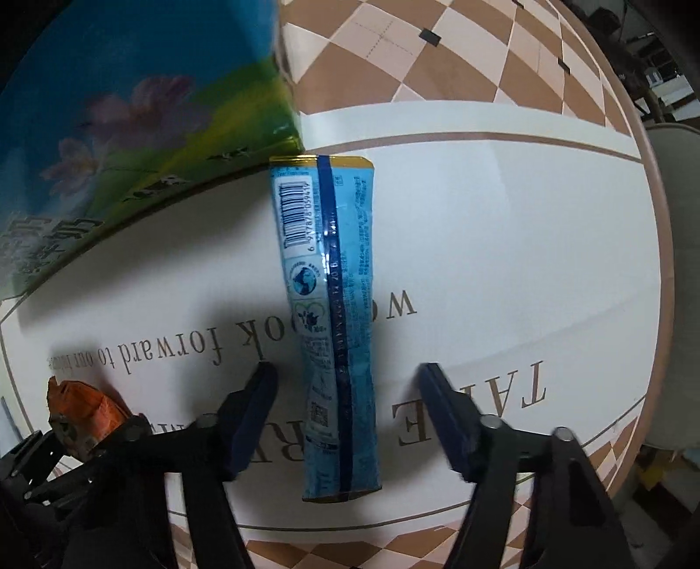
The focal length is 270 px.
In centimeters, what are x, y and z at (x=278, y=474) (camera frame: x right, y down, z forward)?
(-3.7, 9.4, 11.7)

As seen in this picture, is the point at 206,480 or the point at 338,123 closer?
the point at 206,480

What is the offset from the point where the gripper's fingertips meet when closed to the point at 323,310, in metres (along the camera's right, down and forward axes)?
(-0.010, -0.032, -0.032)

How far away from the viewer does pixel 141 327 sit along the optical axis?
0.351 feet

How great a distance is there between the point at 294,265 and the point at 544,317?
0.385 feet

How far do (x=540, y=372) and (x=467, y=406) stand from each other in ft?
0.22

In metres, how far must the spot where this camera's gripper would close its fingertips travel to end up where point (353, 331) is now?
0.04

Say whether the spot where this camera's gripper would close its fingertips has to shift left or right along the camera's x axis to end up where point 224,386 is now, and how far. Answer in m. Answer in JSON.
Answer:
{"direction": "left", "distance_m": 0.058}

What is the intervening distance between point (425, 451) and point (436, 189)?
0.12 m

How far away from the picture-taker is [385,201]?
10.1 cm

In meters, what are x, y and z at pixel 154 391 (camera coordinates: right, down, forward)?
(-0.105, 0.051, 0.111)

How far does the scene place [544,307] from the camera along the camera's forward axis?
106 millimetres

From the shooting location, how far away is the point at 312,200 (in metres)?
0.09

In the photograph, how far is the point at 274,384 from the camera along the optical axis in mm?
108

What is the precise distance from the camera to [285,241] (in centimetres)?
9.7

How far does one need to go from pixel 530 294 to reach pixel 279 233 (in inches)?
4.46

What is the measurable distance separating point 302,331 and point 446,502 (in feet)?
0.45

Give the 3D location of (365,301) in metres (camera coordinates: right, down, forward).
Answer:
(0.006, 0.002, 0.101)

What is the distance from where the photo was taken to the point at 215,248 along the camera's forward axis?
0.336 ft

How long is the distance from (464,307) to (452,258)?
0.068 ft

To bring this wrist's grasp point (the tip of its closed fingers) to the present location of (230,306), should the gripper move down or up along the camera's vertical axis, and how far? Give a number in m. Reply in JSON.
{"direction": "up", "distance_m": 0.033}

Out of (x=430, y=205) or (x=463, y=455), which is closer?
(x=463, y=455)

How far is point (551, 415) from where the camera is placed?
113 millimetres

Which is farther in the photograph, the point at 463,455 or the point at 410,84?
the point at 410,84

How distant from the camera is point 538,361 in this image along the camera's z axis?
4.30 inches
